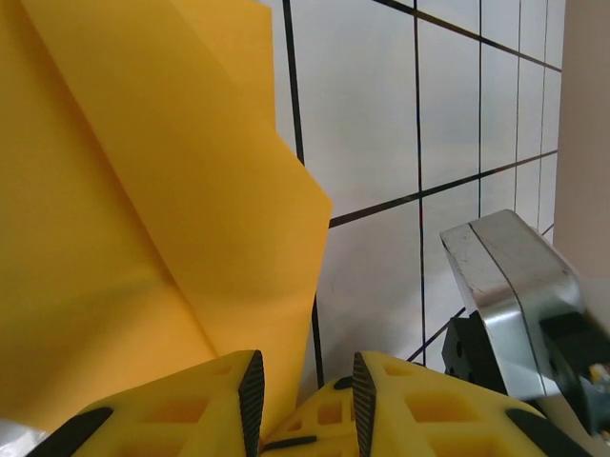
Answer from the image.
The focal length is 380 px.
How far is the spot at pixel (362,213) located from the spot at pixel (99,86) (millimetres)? 123
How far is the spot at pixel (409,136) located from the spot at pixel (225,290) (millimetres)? 141
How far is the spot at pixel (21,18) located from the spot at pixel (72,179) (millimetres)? 36
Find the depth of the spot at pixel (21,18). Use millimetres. 82
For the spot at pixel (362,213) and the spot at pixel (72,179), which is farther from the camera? spot at pixel (362,213)
